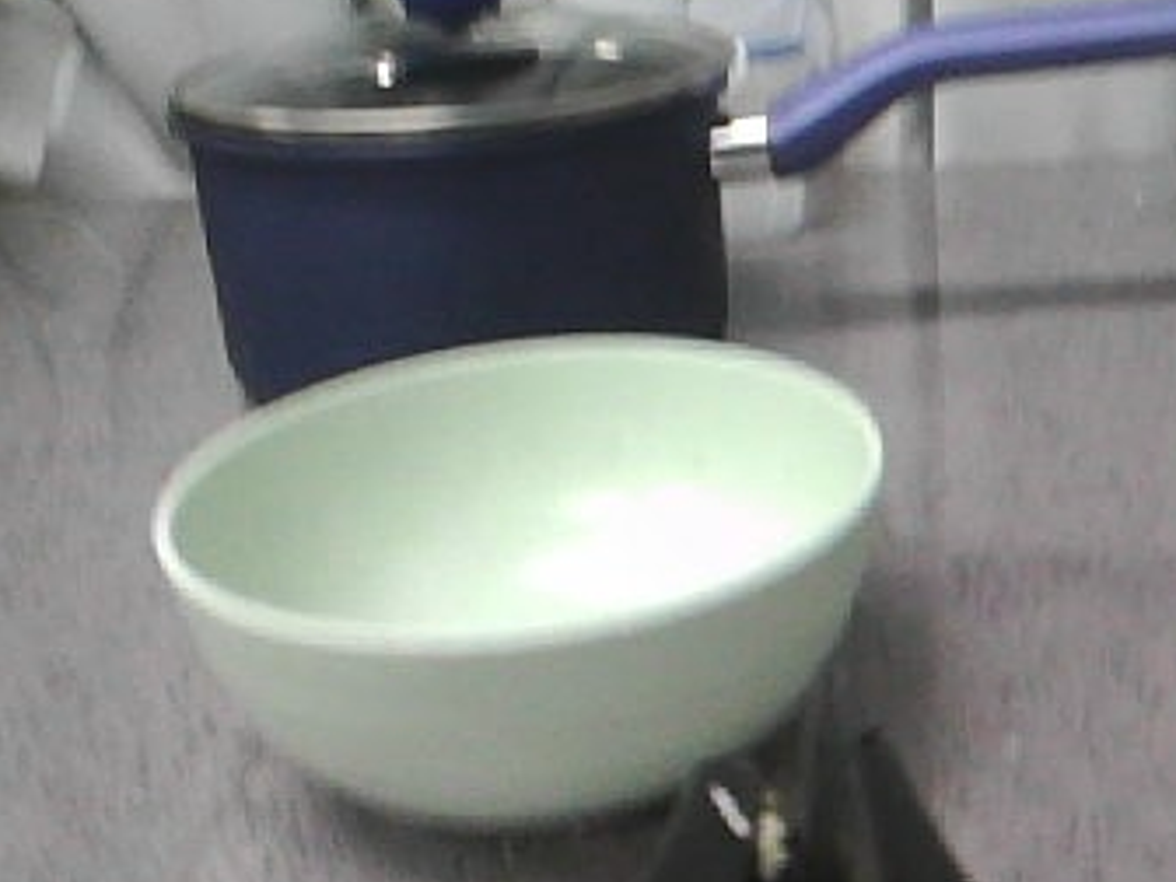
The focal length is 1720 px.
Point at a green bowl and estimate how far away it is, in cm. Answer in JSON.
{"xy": [509, 582], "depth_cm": 38.2}
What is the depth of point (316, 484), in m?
0.36
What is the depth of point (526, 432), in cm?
38.5
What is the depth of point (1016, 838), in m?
0.30
